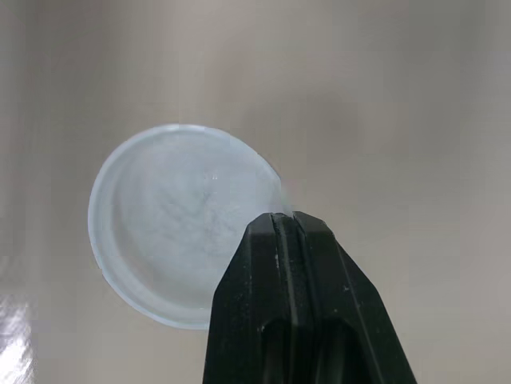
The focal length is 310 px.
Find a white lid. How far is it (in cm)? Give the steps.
Position in the image: (176, 196)
Edges: (119, 294), (235, 138)
Size in the image = sqrt((235 - 119)^2 + (294 - 138)^2) = 194 px
Physical size ≈ 6.6 cm
Distance = focal length * physical size / size in the image = 310 * 6.6 / 194 = 10.5 cm
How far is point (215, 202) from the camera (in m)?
0.112
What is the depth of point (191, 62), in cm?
14.7
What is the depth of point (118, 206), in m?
0.107
